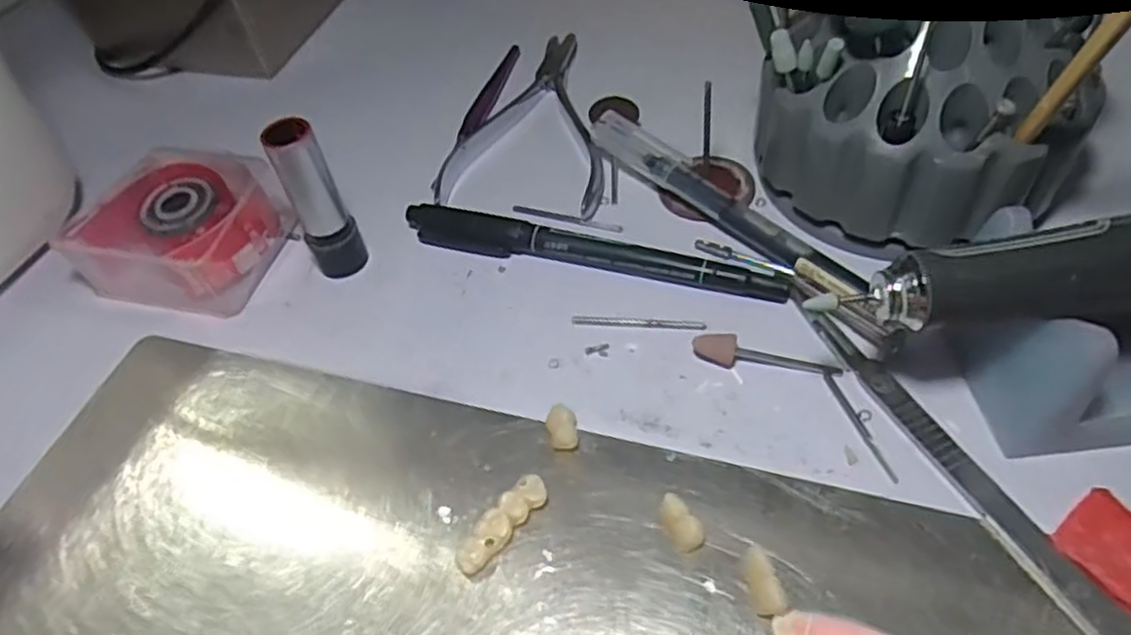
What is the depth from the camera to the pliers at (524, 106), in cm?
31.9
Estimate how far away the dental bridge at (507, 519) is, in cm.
20.5
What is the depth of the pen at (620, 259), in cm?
26.6
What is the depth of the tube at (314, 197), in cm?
26.0
